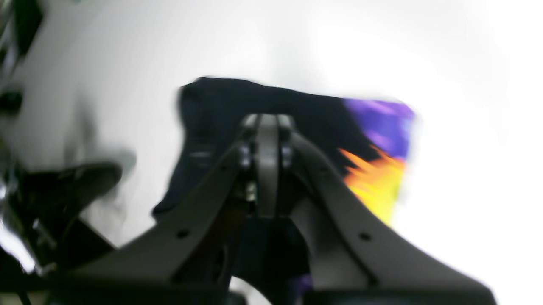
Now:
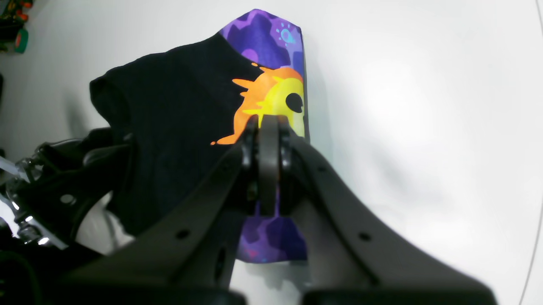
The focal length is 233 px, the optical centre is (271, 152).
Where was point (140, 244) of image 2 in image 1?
on the gripper
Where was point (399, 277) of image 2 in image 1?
on the gripper
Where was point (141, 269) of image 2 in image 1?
on the gripper
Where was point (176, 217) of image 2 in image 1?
on the gripper
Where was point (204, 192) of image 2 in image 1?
on the gripper
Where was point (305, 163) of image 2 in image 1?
on the gripper
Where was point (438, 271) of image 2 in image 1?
on the gripper
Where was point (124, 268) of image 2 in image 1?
on the gripper
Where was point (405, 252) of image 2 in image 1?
on the gripper
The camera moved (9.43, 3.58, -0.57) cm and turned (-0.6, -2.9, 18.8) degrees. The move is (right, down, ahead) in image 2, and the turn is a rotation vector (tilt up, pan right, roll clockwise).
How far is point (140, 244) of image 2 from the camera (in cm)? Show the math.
Match in image 1: it moves with the camera, so can't triangulate
Estimated depth ~ 5.5 cm
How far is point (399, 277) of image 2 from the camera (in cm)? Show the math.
Match in image 1: it moves with the camera, so can't triangulate
Estimated depth ~ 4.7 cm
